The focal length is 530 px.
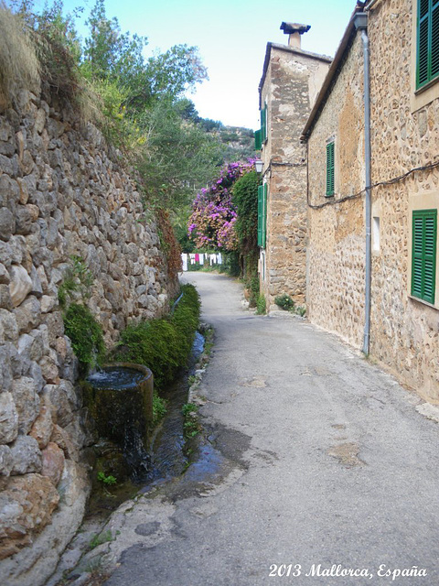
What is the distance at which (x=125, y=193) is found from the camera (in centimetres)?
848

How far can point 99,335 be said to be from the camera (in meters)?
6.26

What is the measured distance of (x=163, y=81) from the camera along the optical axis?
46.6ft

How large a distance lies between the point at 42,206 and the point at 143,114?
7.71 meters

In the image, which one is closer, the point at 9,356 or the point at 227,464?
the point at 9,356

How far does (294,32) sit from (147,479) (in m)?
15.9

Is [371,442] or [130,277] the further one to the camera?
[130,277]

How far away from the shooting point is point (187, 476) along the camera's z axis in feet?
15.9

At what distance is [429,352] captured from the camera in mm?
6430

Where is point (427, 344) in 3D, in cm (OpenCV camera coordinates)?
(256, 63, 649)

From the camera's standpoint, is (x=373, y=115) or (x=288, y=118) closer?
(x=373, y=115)

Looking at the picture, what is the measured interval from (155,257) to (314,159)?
5.72m

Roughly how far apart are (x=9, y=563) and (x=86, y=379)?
2448 millimetres

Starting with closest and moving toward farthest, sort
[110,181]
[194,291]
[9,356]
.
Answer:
1. [9,356]
2. [110,181]
3. [194,291]

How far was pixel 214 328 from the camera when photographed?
40.4 ft

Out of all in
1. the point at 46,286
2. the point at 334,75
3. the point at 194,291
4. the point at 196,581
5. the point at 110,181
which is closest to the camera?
the point at 196,581

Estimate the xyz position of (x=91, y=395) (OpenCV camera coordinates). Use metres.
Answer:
(-1.33, 1.06, 5.48)

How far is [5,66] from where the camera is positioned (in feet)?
14.3

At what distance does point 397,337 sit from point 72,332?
4559 millimetres

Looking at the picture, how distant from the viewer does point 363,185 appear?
29.7 ft

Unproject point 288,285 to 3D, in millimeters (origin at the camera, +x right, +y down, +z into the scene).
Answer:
(2143, -241, 16391)

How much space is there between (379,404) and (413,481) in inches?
79.4

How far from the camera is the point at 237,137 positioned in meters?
53.3
